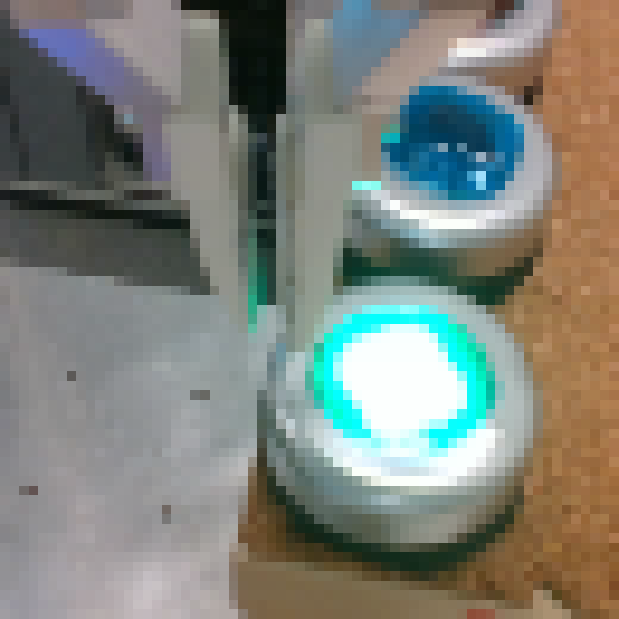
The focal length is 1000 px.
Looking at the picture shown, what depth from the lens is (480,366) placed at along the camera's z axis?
238mm

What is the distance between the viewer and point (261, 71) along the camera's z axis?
160.3cm

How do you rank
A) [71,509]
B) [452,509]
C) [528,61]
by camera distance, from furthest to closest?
[71,509] > [528,61] > [452,509]

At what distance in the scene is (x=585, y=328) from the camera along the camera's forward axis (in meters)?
0.29

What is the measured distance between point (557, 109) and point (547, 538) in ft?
0.51

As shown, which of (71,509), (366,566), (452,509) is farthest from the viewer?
(71,509)

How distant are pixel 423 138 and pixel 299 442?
98 mm

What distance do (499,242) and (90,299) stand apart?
22.66 inches

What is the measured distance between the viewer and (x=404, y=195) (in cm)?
26.8

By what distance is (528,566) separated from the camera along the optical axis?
0.25 m

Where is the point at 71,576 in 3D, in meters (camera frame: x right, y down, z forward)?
(-0.158, 0.177, 0.671)

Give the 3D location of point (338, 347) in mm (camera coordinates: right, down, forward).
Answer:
(7, 9, 245)

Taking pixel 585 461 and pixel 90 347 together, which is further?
pixel 90 347

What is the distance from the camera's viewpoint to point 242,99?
5.417 ft

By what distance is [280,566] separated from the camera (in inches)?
9.94

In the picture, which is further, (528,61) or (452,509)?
(528,61)

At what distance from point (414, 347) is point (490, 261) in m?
0.05

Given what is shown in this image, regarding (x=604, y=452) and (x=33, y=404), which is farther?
(x=33, y=404)

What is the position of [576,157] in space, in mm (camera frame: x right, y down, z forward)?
(88, -51, 331)

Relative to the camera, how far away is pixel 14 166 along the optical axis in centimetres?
175.7

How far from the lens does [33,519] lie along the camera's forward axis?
693 mm

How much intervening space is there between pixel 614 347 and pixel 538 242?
0.04 metres

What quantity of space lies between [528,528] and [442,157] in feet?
0.33
